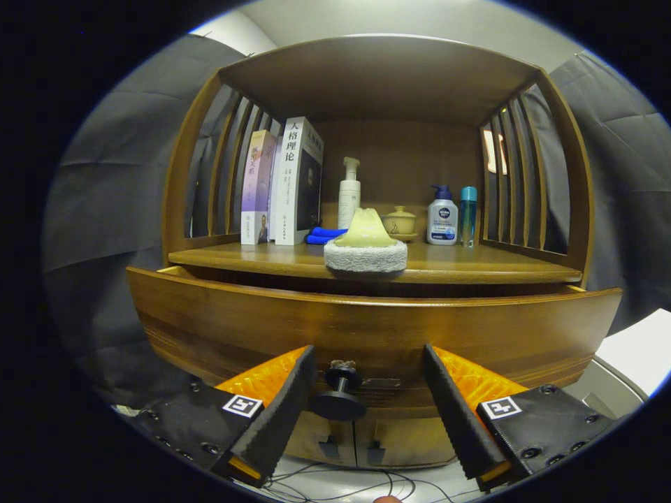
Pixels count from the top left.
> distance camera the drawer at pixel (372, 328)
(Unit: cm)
Approx. 13.7 cm.
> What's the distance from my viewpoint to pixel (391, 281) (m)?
Approx. 0.195 m.
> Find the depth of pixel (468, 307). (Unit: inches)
Approx. 4.8 in.
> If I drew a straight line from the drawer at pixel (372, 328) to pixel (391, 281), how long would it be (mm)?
Approx. 69 mm.
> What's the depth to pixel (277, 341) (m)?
Approx. 0.153 m.
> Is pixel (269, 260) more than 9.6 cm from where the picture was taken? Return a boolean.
True
